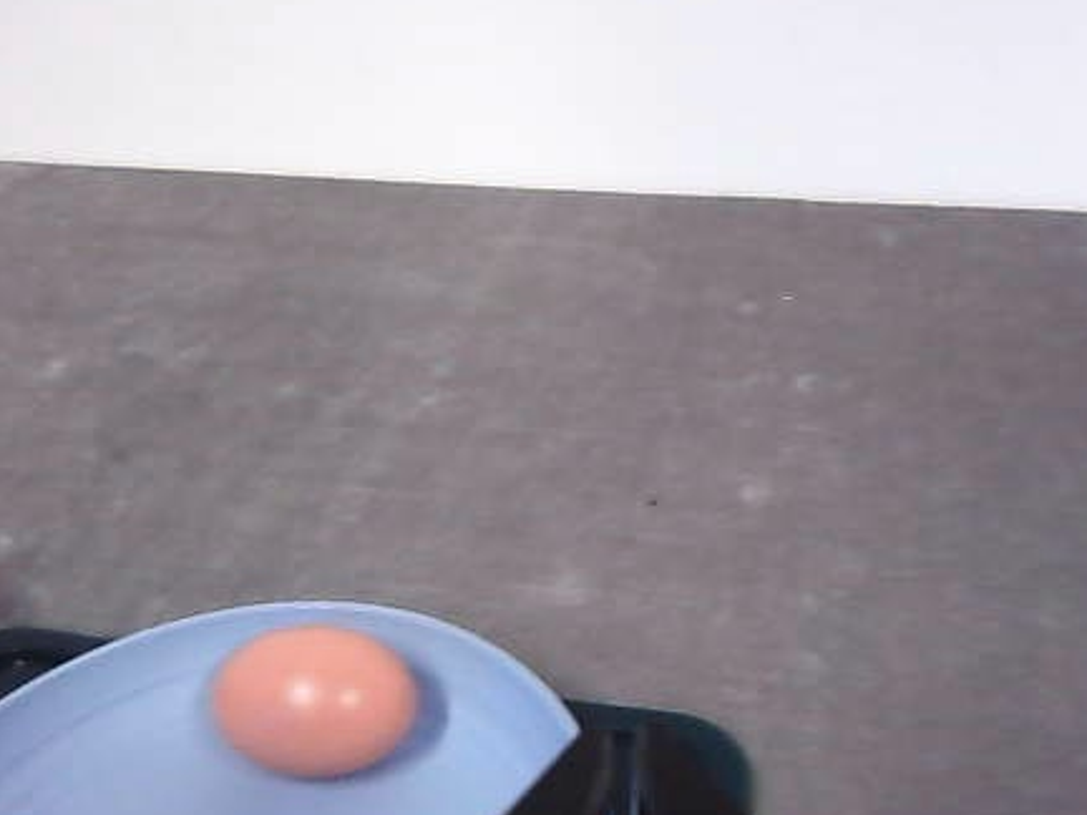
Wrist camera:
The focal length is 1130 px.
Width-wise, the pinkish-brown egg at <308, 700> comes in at 5.7 centimetres.
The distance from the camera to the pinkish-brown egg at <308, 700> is 31.4 centimetres.
